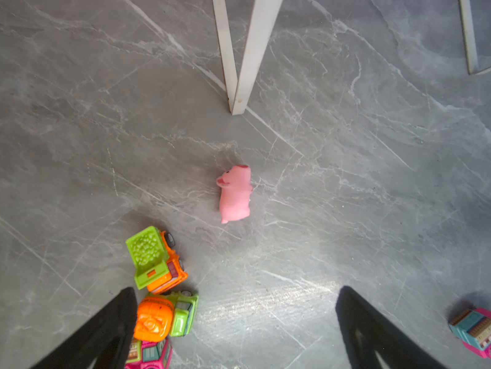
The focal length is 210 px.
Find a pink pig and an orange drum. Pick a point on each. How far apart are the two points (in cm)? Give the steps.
Pink pig: pixel (235, 194), depth ~ 17.1 cm
Orange drum: pixel (165, 317), depth ~ 15.8 cm
Difference in the image plane ~ 10.2 cm
Depth difference = 17.1 - 15.8 = 1.3 cm
Straight-line distance = sqrt(difference in the image plane**2 + depth difference**2) = sqrt(10.2**2 + 1.3**2) = 10.3 cm
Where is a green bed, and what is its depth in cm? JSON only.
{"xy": [157, 260], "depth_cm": 16.2}
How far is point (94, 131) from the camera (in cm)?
18.6
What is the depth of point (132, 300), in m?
0.088
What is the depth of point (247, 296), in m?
0.201
